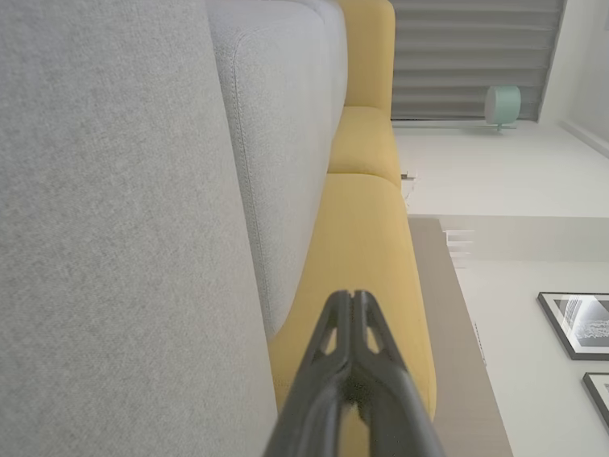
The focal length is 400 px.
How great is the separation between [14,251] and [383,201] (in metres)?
1.377

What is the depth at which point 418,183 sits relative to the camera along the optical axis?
2402 mm

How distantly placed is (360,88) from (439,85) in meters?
1.214

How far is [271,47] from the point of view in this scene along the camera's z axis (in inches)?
26.50

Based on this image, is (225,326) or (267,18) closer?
(225,326)

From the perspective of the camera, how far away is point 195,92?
1.008ft

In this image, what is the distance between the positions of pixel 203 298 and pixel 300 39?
0.786 m

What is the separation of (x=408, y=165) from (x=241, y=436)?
2495 mm

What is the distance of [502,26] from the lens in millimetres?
3283

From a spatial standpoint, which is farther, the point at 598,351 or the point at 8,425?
the point at 598,351

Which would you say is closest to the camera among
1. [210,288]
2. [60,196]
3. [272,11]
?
[60,196]

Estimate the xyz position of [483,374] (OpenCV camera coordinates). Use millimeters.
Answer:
(541, 440, 1104)

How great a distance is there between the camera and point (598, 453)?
1.092 m

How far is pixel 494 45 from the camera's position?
3.359 metres

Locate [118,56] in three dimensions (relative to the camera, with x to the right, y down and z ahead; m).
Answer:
(-0.091, -0.084, 0.212)

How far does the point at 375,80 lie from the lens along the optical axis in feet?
8.979

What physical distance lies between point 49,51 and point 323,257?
978 millimetres

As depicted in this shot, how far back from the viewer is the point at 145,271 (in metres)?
0.226

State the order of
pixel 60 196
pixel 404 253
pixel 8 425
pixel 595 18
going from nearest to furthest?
pixel 8 425, pixel 60 196, pixel 404 253, pixel 595 18

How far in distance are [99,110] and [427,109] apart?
3.852 m

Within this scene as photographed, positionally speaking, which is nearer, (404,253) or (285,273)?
(285,273)

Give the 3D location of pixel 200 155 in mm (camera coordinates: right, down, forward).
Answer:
(-76, -53, 308)

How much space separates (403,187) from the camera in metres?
2.345
